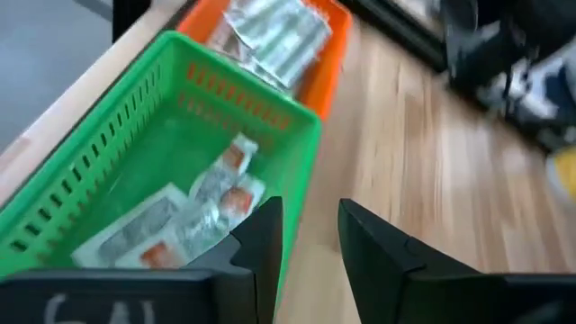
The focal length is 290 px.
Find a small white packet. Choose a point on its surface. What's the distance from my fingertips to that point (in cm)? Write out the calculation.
Where the fingertips would meet: at (317, 215), depth: about 11.0 cm
Small white packet: at (99, 252), depth: about 15.2 cm
Forward = object depth - fingertip depth = 15.2 - 11.0 = 4.2 cm
Right of the fingertips: about -11.0 cm
Down from the fingertips: about 2.7 cm
Distance = sqrt(forward^2 + right^2 + down^2) = sqrt(4.2^2 + (-11.0)^2 + 2.7^2) = 12.1 cm
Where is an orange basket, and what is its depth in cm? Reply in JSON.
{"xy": [201, 22], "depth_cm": 20.0}
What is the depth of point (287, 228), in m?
0.16
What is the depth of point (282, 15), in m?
0.25
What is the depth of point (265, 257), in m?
0.06
